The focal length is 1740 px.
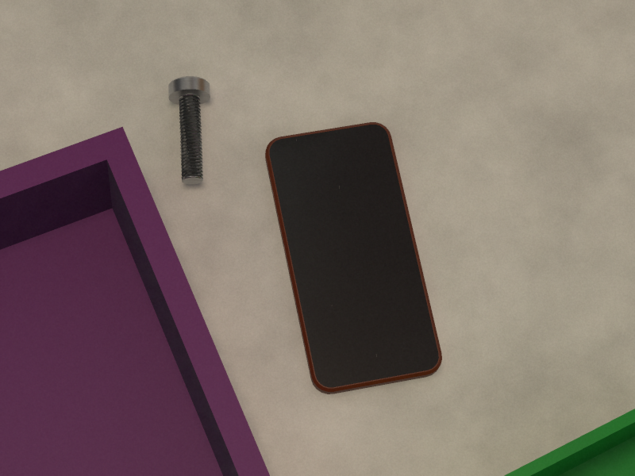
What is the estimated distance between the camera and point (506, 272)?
947 mm

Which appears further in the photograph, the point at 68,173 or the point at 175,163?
the point at 175,163

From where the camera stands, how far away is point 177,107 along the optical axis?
0.96 metres

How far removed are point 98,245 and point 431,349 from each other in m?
0.19

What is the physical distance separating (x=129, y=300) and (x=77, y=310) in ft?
0.09

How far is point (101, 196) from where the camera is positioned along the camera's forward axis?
915 mm

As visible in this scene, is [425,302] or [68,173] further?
[425,302]

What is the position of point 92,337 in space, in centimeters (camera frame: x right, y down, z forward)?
(-11.8, 5.2, 91.5)

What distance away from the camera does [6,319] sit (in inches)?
36.00

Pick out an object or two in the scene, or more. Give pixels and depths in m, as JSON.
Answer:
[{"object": "phone", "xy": [352, 258], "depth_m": 0.934}]

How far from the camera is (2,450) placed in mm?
892

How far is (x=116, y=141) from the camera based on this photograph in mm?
874

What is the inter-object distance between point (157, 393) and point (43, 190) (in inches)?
4.85

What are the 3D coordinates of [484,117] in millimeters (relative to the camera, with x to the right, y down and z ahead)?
(94, -68, 975)

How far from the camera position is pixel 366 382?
2.995 feet

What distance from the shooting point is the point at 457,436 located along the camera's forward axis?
0.92 m

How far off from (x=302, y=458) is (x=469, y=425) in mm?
90

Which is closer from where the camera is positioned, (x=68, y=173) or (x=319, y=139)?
(x=68, y=173)
